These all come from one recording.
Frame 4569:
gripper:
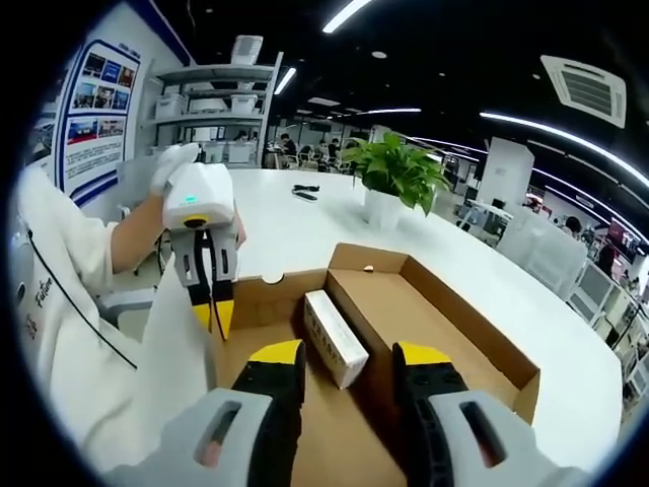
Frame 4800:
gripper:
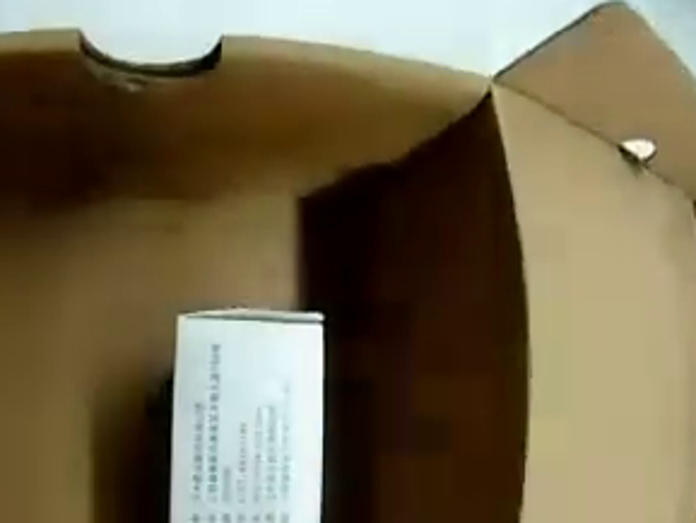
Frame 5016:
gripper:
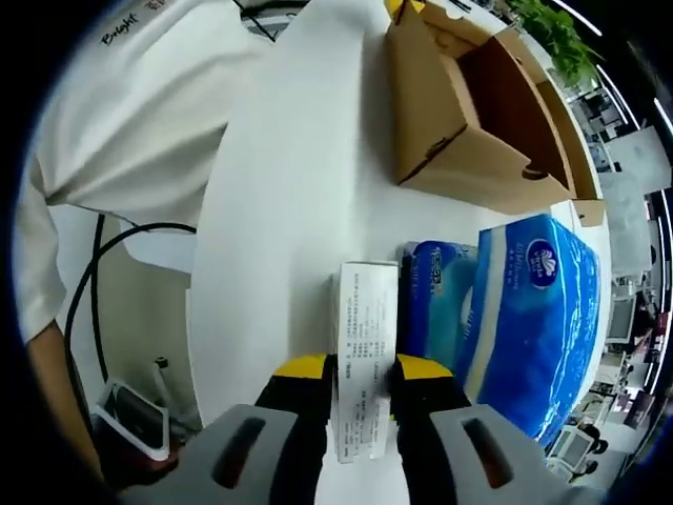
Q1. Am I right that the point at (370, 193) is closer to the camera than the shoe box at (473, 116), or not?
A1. yes

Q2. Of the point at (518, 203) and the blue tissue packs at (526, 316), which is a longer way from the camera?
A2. the point at (518, 203)

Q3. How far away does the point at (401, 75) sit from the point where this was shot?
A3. about 0.17 m

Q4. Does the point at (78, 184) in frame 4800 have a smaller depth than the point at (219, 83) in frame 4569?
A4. yes

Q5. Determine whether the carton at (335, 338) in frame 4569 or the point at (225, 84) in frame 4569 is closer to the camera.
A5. the carton at (335, 338) in frame 4569

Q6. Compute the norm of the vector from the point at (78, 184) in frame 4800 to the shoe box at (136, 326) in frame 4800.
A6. about 0.05 m

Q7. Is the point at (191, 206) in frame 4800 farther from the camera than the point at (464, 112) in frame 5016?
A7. yes

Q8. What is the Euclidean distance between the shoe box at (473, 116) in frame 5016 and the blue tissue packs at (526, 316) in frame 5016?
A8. about 0.27 m

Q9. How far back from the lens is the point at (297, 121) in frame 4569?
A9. about 5.08 m

